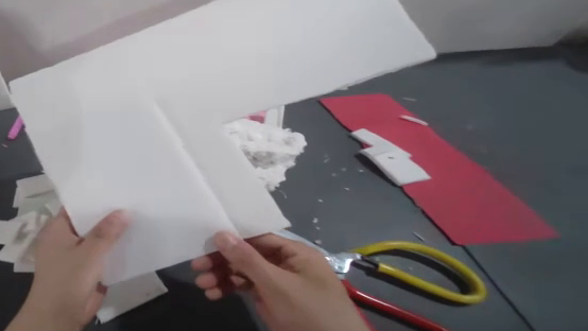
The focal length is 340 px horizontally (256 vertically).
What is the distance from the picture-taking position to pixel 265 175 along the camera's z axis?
1.486 feet

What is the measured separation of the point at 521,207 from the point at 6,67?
2.253 feet

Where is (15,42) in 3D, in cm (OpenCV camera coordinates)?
(-37.8, -23.4, 37.1)

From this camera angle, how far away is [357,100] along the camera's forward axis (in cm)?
62.7

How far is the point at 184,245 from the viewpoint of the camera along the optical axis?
0.888ft

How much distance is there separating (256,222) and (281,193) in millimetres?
165

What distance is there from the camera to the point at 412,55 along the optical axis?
329 millimetres

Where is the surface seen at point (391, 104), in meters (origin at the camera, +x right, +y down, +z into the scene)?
(0.133, -0.124, 0.627)

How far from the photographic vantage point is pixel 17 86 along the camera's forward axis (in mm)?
224

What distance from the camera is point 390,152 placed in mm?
536

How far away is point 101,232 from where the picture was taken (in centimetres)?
23.6

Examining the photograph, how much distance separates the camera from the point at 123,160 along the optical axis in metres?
0.25

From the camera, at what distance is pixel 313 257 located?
299mm

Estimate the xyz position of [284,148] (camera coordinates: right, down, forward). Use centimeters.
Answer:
(-1.1, -2.7, 46.5)
